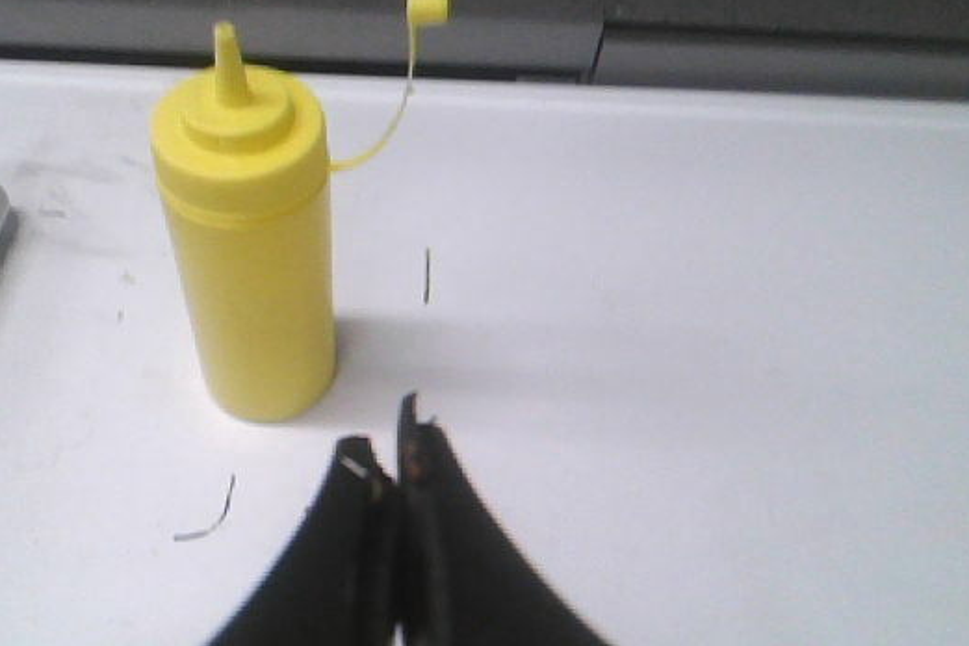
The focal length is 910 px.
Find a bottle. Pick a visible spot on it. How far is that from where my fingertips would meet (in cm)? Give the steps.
Where the fingertips would meet: pixel (400, 503), depth ≈ 11.7 cm
Bottle: pixel (240, 145), depth ≈ 29.9 cm
Forward = object depth − fingertip depth = 29.9 − 11.7 = 18.2 cm
Right of the fingertips ≈ -4.8 cm
Down from the fingertips ≈ -6.7 cm
Straight-line distance = √(forward² + right² + down²) = √(18.2² + (-4.8)² + (-6.7)²) = 20.0 cm
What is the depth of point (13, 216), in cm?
49.8
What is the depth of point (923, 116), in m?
0.566
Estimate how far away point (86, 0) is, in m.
0.547
